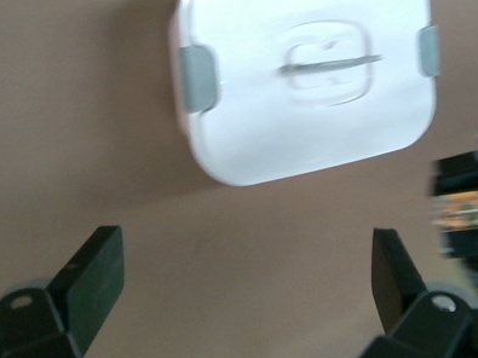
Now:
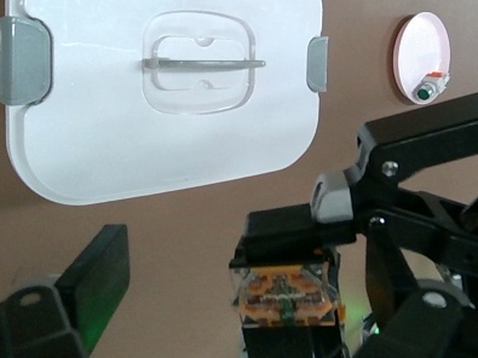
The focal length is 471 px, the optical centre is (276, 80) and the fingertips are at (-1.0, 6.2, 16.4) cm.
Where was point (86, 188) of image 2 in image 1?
[252, 171]
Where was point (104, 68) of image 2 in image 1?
[254, 76]
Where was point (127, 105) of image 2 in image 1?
[274, 104]
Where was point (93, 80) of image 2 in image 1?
[248, 87]
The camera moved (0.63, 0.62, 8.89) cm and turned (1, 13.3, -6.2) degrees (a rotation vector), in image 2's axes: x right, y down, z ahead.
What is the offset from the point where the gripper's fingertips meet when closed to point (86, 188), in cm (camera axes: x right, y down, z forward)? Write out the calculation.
Match in image 1: (252, 171)
Lens distortion: small
Without the rotation = (252, 171) rotated by (-1, -13.3, 6.2) degrees = (128, 174)
Parallax in x = 128 - 86 = 42 px
Pixels from centre = 128 - 276 = -148 px
Depth = (focal length · move right - pixels from centre · move ahead) / parallax = (471 · 0.63 - (-148) · 8.89) / 42 = (296.73 - (-1315.72)) / 42 = 1612.45 / 42 = 38.4 cm
Right of the camera = (x - centre x) · depth / focal length = (86 - 276) · 38.4 / 471 = -15.5 cm
Down from the camera = (y - centre y) · depth / focal length = (188 - 80) · 38.4 / 471 = 8.8 cm
Offset = (right, down, depth) - fingertips = (-15.5, 8.8, 38.4) - (-1.0, 6.2, 16.4) = (-14.5, 2.6, 22.0) cm
If I closed now, would that point be between the fingertips? no
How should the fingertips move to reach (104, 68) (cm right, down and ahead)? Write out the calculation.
Match in image 1: (254, 76)
Lens distortion: small
Without the rotation = (254, 76) rotated by (-1, -13.3, 6.2) degrees = (142, 76)
Parallax in x = 142 - 104 = 38 px
Pixels from centre = 142 - 276 = -134 px
Depth = (focal length · move right - pixels from centre · move ahead) / parallax = (471 · 0.63 - (-134) · 8.89) / 38 = (296.73 - (-1191.26)) / 38 = 1487.99 / 38 = 39.2 cm
Right of the camera = (x - centre x) · depth / focal length = (104 - 276) · 39.2 / 471 = -14.3 cm
Down from the camera = (y - centre y) · depth / focal length = (68 - 80) · 39.2 / 471 = -1.0 cm
Offset = (right, down, depth) - fingertips = (-14.3, -1.0, 39.2) - (-1.0, 6.2, 16.4) = (-13.3, -7.2, 22.8) cm
If I closed now, would that point be between the fingertips? no
